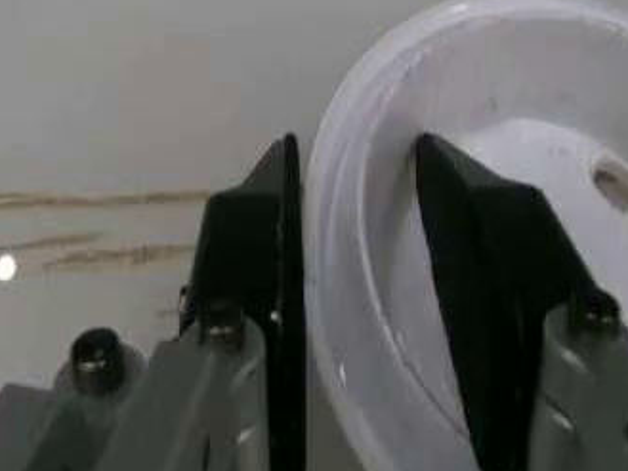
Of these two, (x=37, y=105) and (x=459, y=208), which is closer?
(x=459, y=208)

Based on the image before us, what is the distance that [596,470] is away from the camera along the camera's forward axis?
87 millimetres

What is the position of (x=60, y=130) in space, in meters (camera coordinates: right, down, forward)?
(-0.061, -0.019, 0.146)

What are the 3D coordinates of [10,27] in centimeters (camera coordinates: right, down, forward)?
(-8.1, -4.2, 15.9)

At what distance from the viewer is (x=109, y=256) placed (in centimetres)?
13.3

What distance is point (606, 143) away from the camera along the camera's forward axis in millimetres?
152

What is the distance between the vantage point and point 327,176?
13.6 centimetres

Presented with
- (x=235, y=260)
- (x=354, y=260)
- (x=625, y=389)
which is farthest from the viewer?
(x=354, y=260)

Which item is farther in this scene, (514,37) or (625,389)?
(514,37)

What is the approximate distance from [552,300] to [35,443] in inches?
2.91

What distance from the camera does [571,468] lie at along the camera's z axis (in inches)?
3.59

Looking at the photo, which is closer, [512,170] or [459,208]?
[459,208]

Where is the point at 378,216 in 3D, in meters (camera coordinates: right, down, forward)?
(0.014, -0.003, 0.140)

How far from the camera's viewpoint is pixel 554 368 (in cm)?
9.0

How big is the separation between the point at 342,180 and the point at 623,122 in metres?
0.071

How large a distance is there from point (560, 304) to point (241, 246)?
0.051 metres

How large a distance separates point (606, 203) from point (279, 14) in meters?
0.088

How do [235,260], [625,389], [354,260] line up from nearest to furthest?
[625,389] < [235,260] < [354,260]

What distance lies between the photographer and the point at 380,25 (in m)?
0.160

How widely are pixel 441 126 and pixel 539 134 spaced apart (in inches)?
0.98

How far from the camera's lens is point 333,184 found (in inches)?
5.31

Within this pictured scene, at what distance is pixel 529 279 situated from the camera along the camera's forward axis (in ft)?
0.325

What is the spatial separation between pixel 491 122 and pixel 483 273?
0.186ft
